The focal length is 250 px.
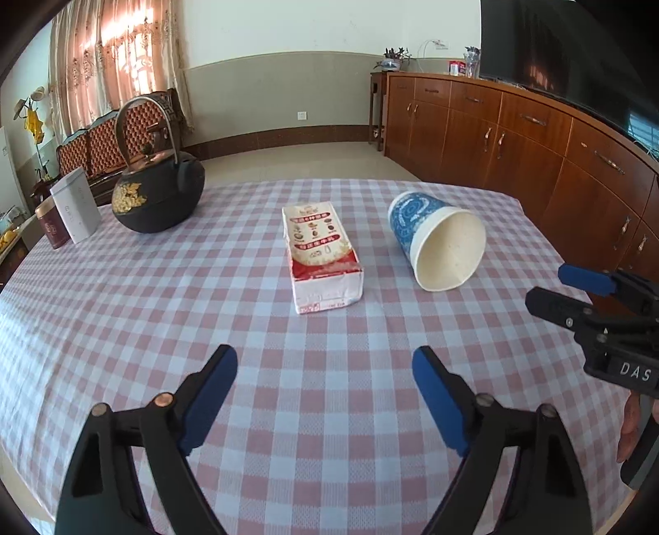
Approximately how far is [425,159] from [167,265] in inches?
64.69

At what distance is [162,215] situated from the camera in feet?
0.894

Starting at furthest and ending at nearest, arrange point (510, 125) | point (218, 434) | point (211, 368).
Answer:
point (510, 125) > point (218, 434) > point (211, 368)

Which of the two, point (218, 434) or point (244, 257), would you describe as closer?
point (218, 434)

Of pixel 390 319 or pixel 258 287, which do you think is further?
pixel 258 287

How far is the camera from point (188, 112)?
1.706 metres

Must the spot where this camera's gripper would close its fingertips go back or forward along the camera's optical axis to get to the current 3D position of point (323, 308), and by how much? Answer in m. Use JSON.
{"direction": "forward", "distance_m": 0.063}

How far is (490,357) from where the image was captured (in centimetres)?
15.3

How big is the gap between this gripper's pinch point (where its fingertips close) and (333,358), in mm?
39

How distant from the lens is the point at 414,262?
0.174 m

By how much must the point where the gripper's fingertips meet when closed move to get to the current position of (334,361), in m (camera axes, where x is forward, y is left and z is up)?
(0.032, -0.009, -0.019)

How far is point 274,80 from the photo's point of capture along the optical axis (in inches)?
67.55

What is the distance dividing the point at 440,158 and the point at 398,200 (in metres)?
1.388

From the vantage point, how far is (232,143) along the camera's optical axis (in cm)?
206.4

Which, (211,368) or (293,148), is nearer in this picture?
(211,368)

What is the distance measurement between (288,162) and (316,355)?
192.8 cm

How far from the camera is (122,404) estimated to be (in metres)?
0.129

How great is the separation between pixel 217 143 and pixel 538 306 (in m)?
2.606

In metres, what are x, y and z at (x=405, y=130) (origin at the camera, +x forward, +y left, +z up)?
(1.522, -0.606, 1.095)

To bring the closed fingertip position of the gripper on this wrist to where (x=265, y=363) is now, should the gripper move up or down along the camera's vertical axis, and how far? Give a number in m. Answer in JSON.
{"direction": "down", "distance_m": 0.021}

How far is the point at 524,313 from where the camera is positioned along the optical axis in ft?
0.581

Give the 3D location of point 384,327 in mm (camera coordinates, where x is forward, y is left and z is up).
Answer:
(181, -46, -34)

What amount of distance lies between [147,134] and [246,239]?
2321 millimetres

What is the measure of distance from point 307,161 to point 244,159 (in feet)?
1.993

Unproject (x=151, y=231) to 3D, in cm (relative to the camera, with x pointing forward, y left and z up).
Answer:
(28.8, 23.8, 6.8)

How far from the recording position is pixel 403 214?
19.7 centimetres

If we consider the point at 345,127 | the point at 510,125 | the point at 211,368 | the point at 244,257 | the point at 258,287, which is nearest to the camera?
the point at 211,368
